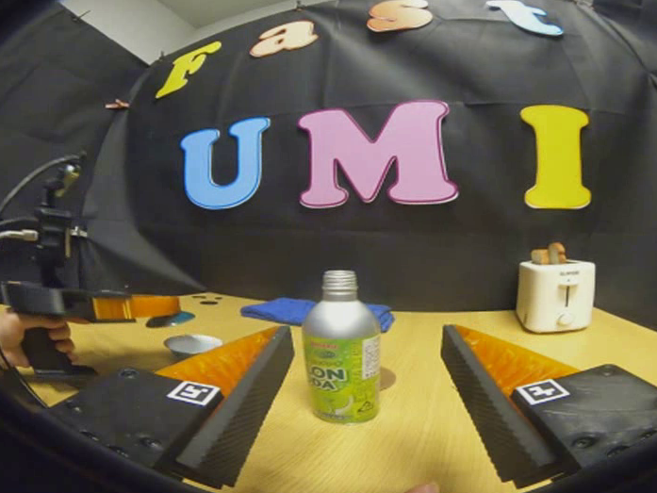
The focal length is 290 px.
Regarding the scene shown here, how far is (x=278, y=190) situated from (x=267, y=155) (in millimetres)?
118

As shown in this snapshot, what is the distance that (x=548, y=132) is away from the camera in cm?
45.9

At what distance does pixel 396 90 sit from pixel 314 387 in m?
0.692

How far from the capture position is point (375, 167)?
0.625 metres

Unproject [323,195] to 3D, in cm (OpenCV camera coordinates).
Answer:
(-1.3, -13.7, 67.6)

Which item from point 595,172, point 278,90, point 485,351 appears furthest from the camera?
point 278,90

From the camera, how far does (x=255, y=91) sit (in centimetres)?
70.2

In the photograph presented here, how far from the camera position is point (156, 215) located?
761mm

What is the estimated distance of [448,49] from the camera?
507 mm

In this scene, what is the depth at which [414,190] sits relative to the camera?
605 millimetres

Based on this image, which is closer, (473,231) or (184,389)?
(184,389)

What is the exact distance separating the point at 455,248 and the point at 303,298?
40.6cm

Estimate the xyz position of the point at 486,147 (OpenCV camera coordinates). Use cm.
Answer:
(34.8, -25.2, 52.9)

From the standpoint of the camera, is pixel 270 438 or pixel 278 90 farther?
pixel 278 90

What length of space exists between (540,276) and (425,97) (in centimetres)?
51.7

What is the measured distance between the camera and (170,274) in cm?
82.6

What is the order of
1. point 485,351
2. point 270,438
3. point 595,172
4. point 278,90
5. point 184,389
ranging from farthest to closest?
point 278,90 > point 595,172 > point 270,438 > point 485,351 > point 184,389

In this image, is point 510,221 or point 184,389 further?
point 510,221

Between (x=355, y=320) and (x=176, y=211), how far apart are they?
77.5 cm

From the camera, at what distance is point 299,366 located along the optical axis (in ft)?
1.306

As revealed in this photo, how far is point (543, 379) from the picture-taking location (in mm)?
69

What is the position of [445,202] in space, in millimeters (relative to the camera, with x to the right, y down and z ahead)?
(255, -110, 586)

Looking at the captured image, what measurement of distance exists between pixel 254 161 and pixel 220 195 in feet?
0.497
